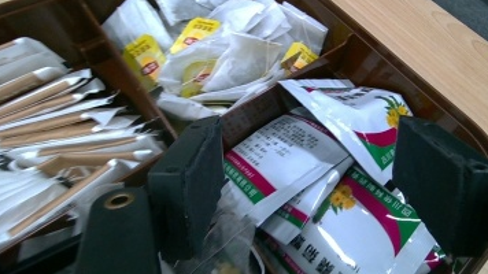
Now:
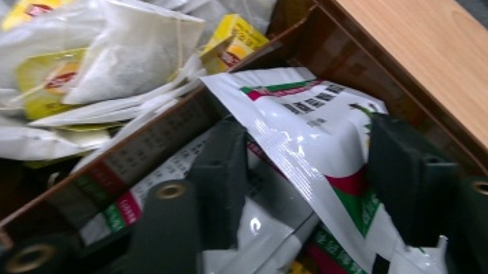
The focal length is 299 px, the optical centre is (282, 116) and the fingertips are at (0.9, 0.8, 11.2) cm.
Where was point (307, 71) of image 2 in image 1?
[349, 82]
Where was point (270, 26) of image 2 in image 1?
[322, 50]
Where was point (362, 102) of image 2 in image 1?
[385, 94]
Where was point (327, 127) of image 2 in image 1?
[357, 107]
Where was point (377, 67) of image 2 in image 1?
[398, 74]
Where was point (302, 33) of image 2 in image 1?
[344, 52]
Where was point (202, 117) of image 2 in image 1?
[276, 107]
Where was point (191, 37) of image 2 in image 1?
[272, 55]
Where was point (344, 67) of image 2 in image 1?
[376, 76]
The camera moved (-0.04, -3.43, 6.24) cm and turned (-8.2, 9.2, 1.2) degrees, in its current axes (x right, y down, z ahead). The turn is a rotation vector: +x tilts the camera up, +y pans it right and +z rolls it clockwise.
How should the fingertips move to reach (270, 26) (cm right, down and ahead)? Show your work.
Same point in image 1: (322, 50)
Lens distortion: small
Without the rotation = (322, 50) rotated by (8.2, -9.2, -1.2) degrees = (272, 4)
Shift in y = 4 - 26 = -22 px
Pixels from centre = 4 - 116 = -112 px
Depth = (focal length * move down - pixels from centre * move ahead) / shift = (299 * (-3.43) - (-112) * 6.24) / (-22) = (-1025.57 - (-698.88)) / (-22) = -326.69 / (-22) = 14.8 cm
Right of the camera = (x - centre x) * depth / focal length = (270 - 282) * 14.8 / 299 = -0.6 cm
Down from the camera = (y - centre y) * depth / focal length = (26 - 116) * 14.8 / 299 = -4.5 cm
From the fingertips = (right, down, depth) - fingertips = (-0.6, -4.5, 14.8) - (0.9, 0.8, 11.2) = (-1.5, -5.3, 3.6) cm
Between the fingers? no
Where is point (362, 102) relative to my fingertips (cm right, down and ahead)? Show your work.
Same point in image 1: (385, 94)
Lens distortion: small
Without the rotation = (385, 94) rotated by (8.2, -9.2, -1.2) degrees = (334, 50)
Shift in y = 50 - 102 = -52 px
Pixels from centre = 50 - 116 = -66 px
Depth = (focal length * move down - pixels from centre * move ahead) / shift = (299 * (-3.43) - (-66) * 6.24) / (-52) = (-1025.57 - (-411.84)) / (-52) = -613.73 / (-52) = 11.8 cm
Right of the camera = (x - centre x) * depth / focal length = (362 - 282) * 11.8 / 299 = 3.2 cm
Down from the camera = (y - centre y) * depth / focal length = (102 - 116) * 11.8 / 299 = -0.6 cm
From the fingertips = (right, down, depth) - fingertips = (3.2, -0.6, 11.8) - (0.9, 0.8, 11.2) = (2.3, -1.4, 0.6) cm
Between the fingers? maybe
